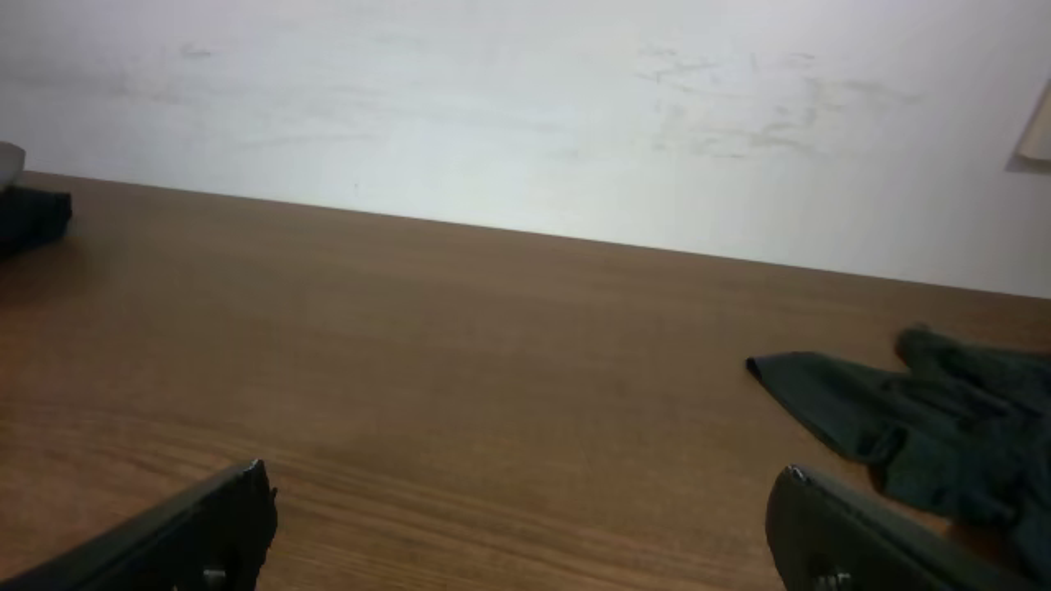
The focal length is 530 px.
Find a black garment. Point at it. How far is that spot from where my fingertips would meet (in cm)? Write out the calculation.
Where the fingertips would meet: pixel (519, 489), depth ≈ 9.5 cm
Black garment: pixel (35, 210), depth ≈ 54.0 cm
Ahead = object depth − fingertip depth = 54.0 − 9.5 = 44.5 cm
Right of the fingertips ≈ -49.7 cm
Down from the fingertips ≈ -11.9 cm
Distance = √(ahead² + right² + down²) = √(44.5² + (-49.7)² + (-11.9)²) = 67.8 cm
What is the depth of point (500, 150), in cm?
60.8
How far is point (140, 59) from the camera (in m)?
0.647
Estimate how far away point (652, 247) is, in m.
0.620
